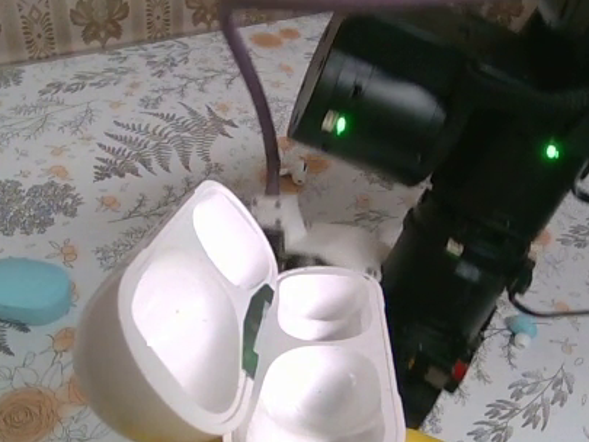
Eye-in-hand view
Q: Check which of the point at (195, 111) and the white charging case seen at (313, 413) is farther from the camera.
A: point at (195, 111)
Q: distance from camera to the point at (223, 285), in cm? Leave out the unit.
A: 8.0
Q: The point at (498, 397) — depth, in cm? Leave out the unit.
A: 38.9
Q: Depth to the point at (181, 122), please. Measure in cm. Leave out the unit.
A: 56.9
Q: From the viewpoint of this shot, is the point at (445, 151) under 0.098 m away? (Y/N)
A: N
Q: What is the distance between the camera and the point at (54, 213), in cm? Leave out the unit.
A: 45.5
